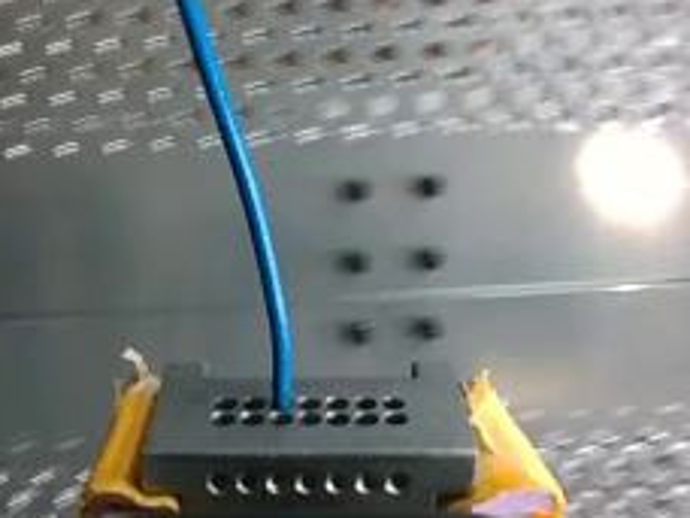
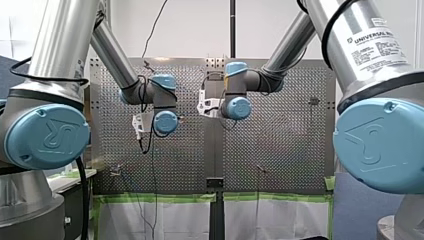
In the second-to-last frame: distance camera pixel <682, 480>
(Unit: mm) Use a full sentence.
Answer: The distance between the lens and pixel <682, 480> is 405mm.
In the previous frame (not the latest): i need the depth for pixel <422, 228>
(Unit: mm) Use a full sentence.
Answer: The estimated depth of pixel <422, 228> from the camera is 384mm.
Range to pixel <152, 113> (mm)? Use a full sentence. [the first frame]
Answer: The estimated depth of pixel <152, 113> from the camera is 372mm.
